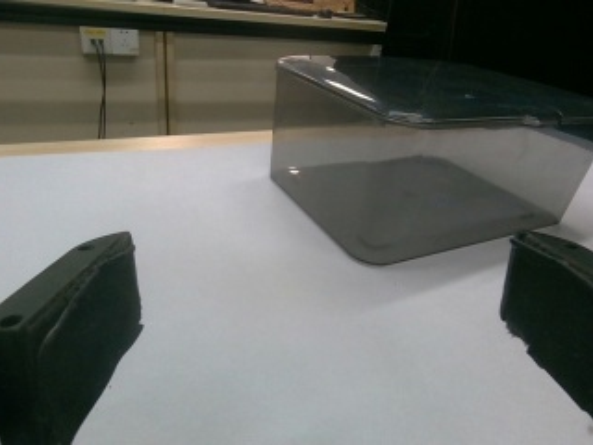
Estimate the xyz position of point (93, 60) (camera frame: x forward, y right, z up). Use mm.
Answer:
(1245, -645, 515)

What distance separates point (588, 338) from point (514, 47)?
1556 millimetres

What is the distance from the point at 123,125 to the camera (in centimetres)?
140.5

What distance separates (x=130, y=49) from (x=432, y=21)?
102.8cm

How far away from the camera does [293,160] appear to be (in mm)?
325

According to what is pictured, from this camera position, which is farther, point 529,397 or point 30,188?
point 30,188

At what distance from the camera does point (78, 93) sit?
1272 millimetres

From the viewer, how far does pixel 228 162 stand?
15.47 inches

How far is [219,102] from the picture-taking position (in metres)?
1.565

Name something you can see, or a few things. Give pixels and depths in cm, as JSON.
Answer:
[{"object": "wall socket", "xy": [110, 39], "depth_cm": 122.9}]

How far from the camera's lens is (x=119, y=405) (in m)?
0.164

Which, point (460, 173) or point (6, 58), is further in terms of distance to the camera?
point (6, 58)

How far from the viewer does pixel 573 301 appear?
0.076 m

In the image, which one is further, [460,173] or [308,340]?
[460,173]

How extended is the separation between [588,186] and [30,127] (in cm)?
144.7

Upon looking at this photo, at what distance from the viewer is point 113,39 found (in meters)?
1.235

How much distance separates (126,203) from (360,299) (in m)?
0.189

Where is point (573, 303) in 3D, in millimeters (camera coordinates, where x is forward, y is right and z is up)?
(76, 51, -15)
